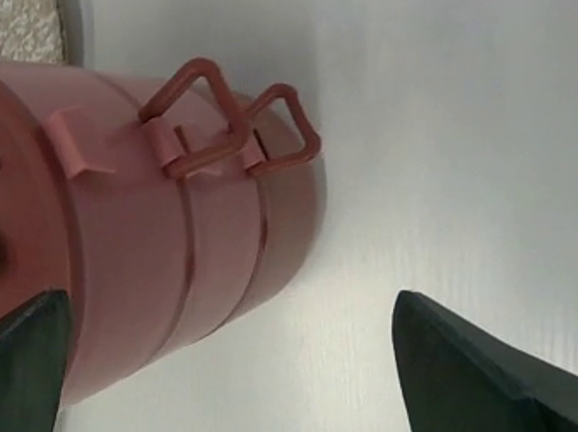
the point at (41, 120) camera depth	8.1 inches
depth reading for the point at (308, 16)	15.9 inches
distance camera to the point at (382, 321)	16.0 inches
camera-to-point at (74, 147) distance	7.9 inches
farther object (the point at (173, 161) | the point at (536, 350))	The point at (536, 350)
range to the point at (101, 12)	18.2 inches
